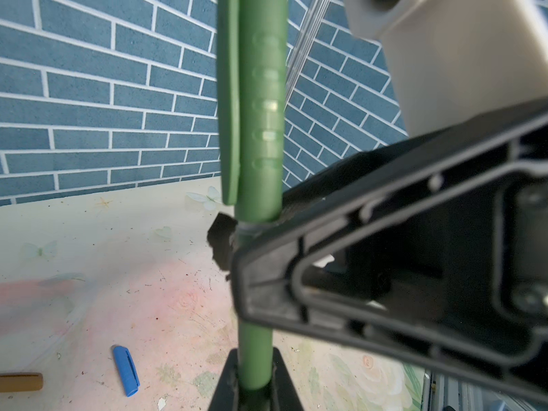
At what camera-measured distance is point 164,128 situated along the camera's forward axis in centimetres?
51.2

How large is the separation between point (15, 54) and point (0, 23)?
0.03 metres

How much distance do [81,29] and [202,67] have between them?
0.22m

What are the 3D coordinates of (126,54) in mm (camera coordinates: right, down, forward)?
(-250, -235, 384)

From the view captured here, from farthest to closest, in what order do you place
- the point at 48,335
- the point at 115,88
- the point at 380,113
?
the point at 380,113 → the point at 115,88 → the point at 48,335

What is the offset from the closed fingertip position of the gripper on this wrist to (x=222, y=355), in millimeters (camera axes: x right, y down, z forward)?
(-71, 160, 248)

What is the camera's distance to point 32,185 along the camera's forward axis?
0.37 metres

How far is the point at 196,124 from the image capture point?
575 millimetres

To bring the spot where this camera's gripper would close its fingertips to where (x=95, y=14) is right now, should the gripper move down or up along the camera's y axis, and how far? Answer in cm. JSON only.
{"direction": "up", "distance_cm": 31.5}

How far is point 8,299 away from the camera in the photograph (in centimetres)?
26.1

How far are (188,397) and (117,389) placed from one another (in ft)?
0.29

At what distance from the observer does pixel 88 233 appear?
1.259 feet

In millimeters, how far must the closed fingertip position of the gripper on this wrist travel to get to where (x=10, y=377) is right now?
319

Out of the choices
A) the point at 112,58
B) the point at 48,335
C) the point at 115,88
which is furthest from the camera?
the point at 115,88

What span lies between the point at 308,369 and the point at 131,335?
0.29 m

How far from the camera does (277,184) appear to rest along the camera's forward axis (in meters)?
0.06

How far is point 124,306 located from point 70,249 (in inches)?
5.38

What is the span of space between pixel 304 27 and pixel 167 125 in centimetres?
45.0

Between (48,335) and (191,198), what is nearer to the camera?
(48,335)

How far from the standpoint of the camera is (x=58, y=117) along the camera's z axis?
35.3cm

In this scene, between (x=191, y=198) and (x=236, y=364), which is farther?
(x=191, y=198)

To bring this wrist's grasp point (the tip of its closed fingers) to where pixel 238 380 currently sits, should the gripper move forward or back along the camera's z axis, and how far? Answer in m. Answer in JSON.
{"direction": "back", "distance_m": 0.018}

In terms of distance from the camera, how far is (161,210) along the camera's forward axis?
0.51 m

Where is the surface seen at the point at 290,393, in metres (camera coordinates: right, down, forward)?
(0.005, 0.053, 0.066)

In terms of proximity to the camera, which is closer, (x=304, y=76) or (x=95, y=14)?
(x=95, y=14)

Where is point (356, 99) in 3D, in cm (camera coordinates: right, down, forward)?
(21.3, -25.6, 65.5)

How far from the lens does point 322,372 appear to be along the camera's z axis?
1.283ft
